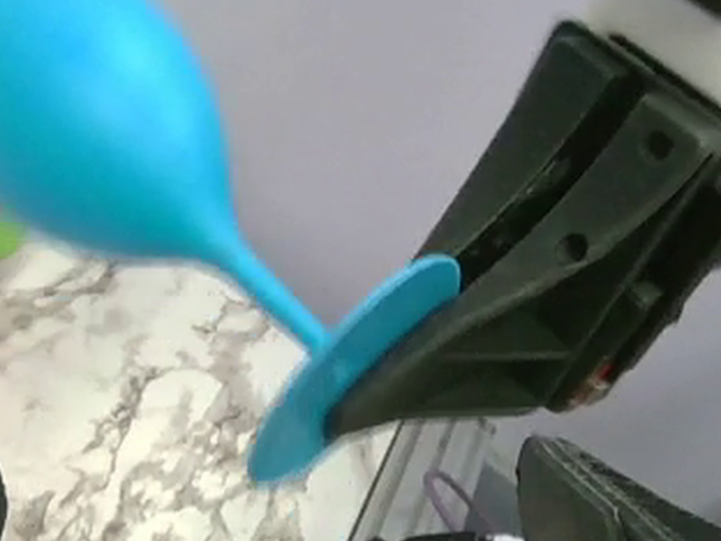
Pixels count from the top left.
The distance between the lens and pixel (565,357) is 10.6 inches.
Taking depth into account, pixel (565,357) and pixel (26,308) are 19.9 inches apart.
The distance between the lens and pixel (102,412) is 25.7 inches.
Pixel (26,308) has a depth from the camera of 26.3 inches.
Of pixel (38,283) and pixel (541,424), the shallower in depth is pixel (38,283).
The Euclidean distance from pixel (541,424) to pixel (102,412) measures 17.2 inches.
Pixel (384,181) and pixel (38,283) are 11.6 inches apart.
